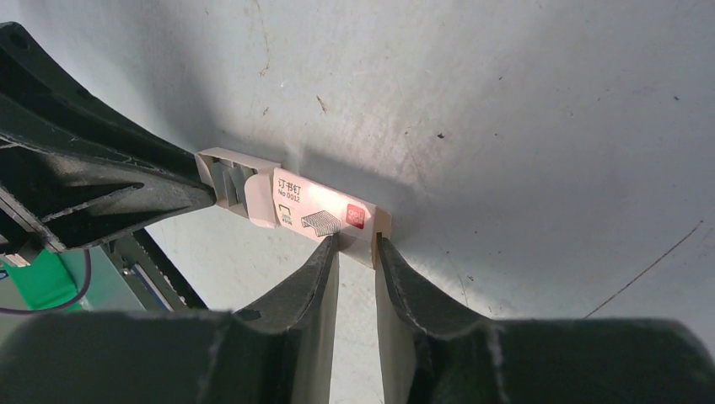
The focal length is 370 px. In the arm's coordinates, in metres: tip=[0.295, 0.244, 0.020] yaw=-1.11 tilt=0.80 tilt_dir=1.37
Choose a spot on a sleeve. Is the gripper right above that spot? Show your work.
Sleeve: pixel (325, 212)
Going straight down, the gripper lands at: (356, 243)
Error right in the picture ≈ -0.013 m
Error up in the picture ≈ 0.011 m
Picture right, in the arm's axes = (cos(yaw), sin(yaw)) = (cos(-1.11), sin(-1.11)) = (0.445, -0.896)
Picture up, in the arm's axes = (-sin(yaw), cos(yaw)) = (0.896, 0.445)
Move = error right × picture right + error up × picture up = -0.013 × (0.445, -0.896) + 0.011 × (0.896, 0.445) = (0.004, 0.017) m
Goal = tip + move = (0.295, 0.244) + (0.004, 0.017) = (0.299, 0.261) m
Length of the move = √(0.004² + 0.017²) = 0.017 m
Lined up (within 0.02 m)? 0.017 < 0.02, so yes
